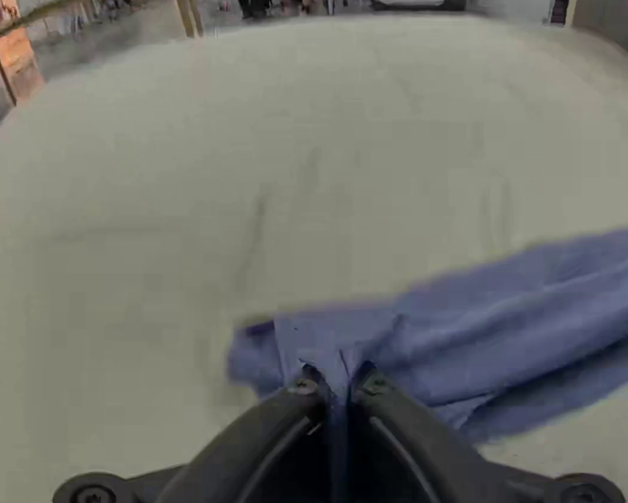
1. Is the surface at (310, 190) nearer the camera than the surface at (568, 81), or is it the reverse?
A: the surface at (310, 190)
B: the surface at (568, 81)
A
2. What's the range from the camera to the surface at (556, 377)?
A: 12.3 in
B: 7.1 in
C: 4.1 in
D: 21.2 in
B
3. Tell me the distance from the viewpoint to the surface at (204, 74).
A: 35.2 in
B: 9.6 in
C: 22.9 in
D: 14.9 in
C
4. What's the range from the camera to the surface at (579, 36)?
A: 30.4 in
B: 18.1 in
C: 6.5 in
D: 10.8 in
A
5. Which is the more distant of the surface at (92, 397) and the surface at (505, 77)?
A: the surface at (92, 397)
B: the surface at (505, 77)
B
